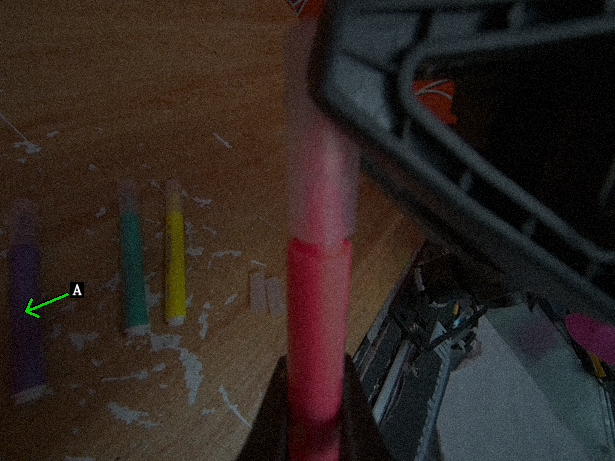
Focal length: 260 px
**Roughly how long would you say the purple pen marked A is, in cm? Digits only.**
13.4

